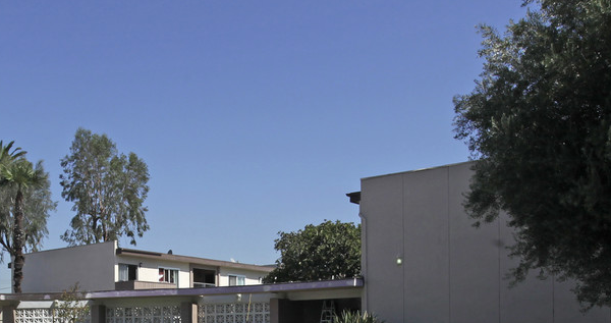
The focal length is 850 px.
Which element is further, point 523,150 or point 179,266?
point 179,266

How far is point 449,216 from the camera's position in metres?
26.5

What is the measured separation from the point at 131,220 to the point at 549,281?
1629 inches

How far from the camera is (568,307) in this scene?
2393 centimetres

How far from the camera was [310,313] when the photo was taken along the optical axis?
111ft

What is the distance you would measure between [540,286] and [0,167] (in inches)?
1288

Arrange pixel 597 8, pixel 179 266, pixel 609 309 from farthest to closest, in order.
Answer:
1. pixel 179 266
2. pixel 609 309
3. pixel 597 8

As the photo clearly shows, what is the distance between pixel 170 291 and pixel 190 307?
1.04 m

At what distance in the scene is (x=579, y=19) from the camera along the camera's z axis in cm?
1445

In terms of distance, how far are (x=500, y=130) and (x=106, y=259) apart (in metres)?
28.7

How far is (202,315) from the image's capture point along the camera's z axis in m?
32.7

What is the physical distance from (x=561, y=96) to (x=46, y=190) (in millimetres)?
44956

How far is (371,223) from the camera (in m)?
28.3

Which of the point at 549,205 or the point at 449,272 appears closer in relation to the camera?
the point at 549,205

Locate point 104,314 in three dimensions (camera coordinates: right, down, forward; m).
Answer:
(-8.78, 6.66, 35.88)

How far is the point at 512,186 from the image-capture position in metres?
14.8

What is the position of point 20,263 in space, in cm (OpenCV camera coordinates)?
(-1653, 585, 4725)

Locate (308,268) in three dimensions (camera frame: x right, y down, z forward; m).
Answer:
(0.08, 5.21, 41.34)

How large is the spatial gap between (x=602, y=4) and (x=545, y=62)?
3.61ft

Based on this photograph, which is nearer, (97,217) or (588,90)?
(588,90)

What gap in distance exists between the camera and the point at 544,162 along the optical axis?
46.3ft

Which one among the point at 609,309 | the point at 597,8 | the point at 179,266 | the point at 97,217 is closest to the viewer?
the point at 597,8

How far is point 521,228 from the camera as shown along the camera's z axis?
17.7 metres
